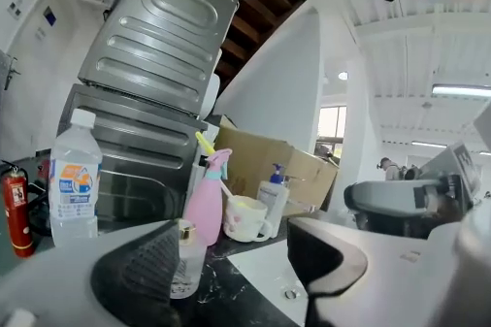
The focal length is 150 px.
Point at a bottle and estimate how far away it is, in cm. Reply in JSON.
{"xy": [273, 192], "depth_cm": 38.2}
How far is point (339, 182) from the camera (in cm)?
148.6
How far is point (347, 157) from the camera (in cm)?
145.5
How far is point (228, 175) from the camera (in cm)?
71.6
